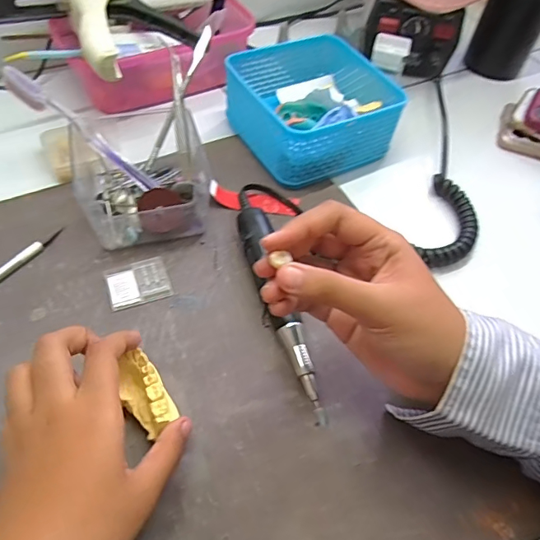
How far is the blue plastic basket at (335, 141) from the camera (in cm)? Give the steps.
Edges: (225, 103), (406, 103)
Actual size ≈ 17.4 cm
Apparent size = 406 − 225 = 181 px
Focal length ≈ 460 px
Distance from the camera = focal length × actual size / apparent size = 460 × 17.4 / 181 = 44.2 cm
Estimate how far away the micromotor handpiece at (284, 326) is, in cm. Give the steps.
Edges: (292, 201), (318, 424)
Actual size ≈ 16.4 cm
Apparent size = √((318 − 292)² + (424 − 201)²) = 225 px
Distance from the camera = focal length × actual size / apparent size = 460 × 16.4 / 225 = 33.5 cm
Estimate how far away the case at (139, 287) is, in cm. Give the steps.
Edges: (108, 292), (168, 275)
Actual size ≈ 4.7 cm
Apparent size = √((168 − 108)² + (292 − 275)²) = 62 px
Distance from the camera = focal length × actual size / apparent size = 460 × 4.7 / 62 = 34.9 cm
